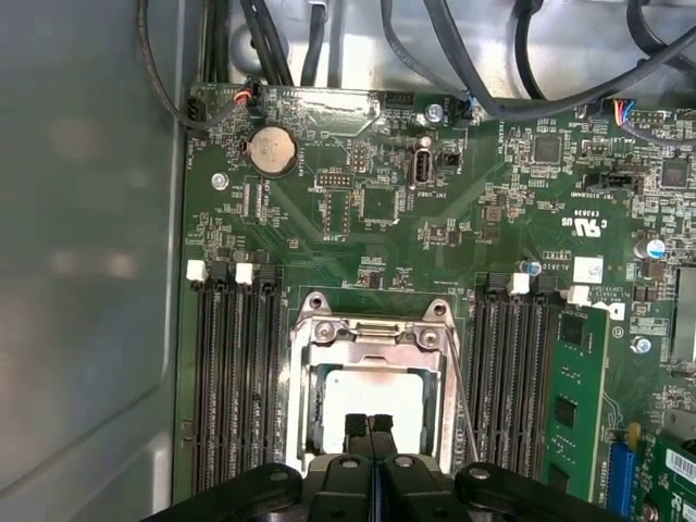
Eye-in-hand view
Estimate the distance between the camera and the green card near (573, 404). Use a full sentence.
Answer: The range from the camera to the green card near (573, 404) is 174 mm.
Depth reading at the cpu cover near (370, 336)? Use a full sentence.
Answer: Measured from the camera, the cpu cover near (370, 336) is 190 mm away.
The cpu cover near (370, 336) and the green card near (573, 404): distance? Use a full sentence.
Answer: The segment joining the cpu cover near (370, 336) and the green card near (573, 404) has a length of 87 mm.
What's the camera depth reading for point (543, 191)? Use a full sentence.
Answer: Along the camera's viewing axis, point (543, 191) is 193 mm out.
Let me know the depth of point (63, 96). Use a full sentence.
Answer: The range from the camera to point (63, 96) is 117 mm.
